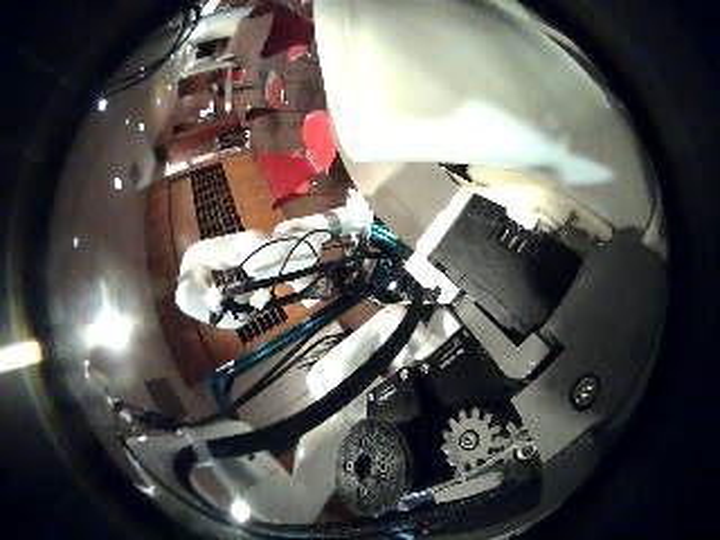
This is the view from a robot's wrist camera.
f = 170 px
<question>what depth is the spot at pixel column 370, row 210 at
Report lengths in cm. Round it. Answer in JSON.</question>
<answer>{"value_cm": 63}</answer>
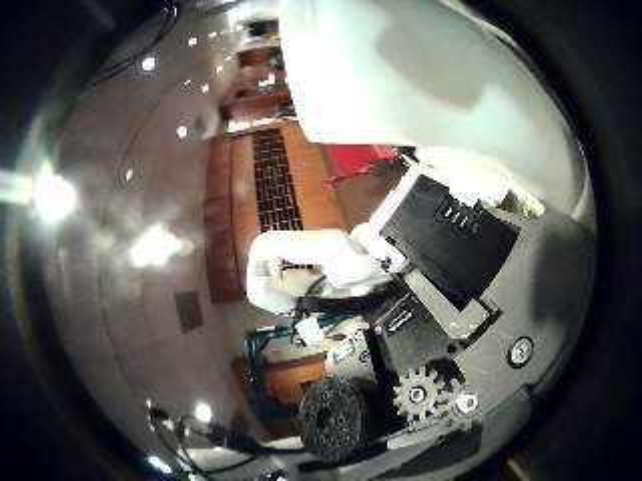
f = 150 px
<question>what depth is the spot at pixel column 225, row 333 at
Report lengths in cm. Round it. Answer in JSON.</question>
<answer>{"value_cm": 247}</answer>
